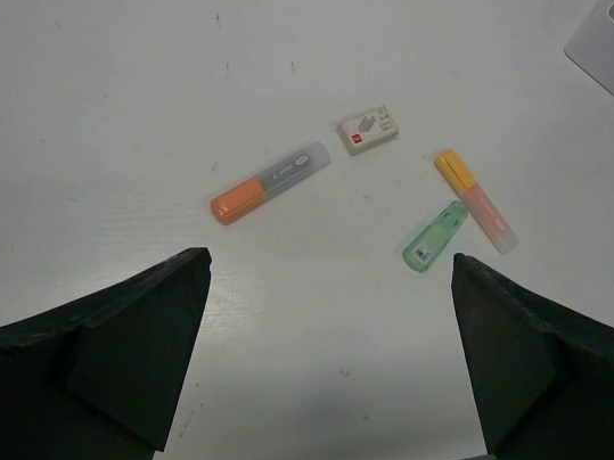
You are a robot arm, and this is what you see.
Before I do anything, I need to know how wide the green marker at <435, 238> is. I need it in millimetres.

Approximately 26 mm.

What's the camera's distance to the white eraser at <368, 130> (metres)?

Its depth is about 0.433 m.

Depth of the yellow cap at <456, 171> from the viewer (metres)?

Around 0.444 m.

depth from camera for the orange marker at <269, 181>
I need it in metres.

That's 0.395 m.

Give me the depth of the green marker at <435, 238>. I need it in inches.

I'd say 16.5 in.

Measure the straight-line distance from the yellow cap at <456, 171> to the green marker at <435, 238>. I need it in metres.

The distance is about 0.074 m.

